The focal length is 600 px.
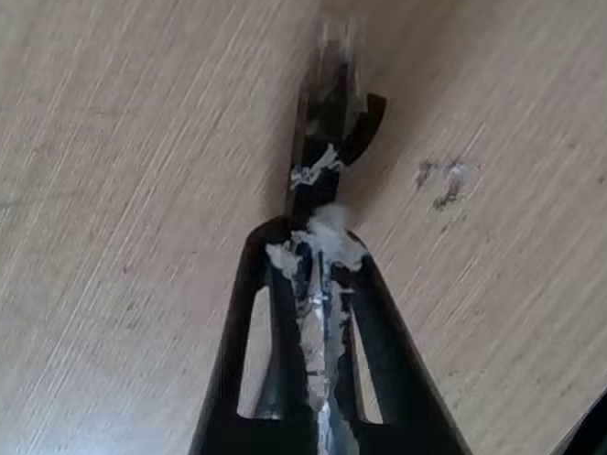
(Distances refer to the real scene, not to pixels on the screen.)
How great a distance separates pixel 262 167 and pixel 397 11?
3.8 centimetres

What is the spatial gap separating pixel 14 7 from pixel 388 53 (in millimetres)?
68

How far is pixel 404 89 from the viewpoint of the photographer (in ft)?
0.393

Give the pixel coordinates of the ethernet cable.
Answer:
[337,59]

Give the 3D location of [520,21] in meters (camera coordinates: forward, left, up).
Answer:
(0.119, -0.041, 0.039)

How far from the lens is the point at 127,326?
0.418 feet

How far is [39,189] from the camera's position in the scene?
114mm

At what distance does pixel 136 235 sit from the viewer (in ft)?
0.395

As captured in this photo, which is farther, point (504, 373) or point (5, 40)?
point (504, 373)

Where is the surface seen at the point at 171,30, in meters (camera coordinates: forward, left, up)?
(0.108, 0.024, 0.035)

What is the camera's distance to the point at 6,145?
4.32 inches

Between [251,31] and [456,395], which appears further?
[456,395]

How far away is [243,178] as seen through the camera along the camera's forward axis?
121 millimetres

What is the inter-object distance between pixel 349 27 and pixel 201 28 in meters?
0.027

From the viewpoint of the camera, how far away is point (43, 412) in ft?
0.430

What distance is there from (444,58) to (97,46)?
0.065 meters

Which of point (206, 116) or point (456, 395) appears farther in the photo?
point (456, 395)

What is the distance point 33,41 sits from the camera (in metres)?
0.104
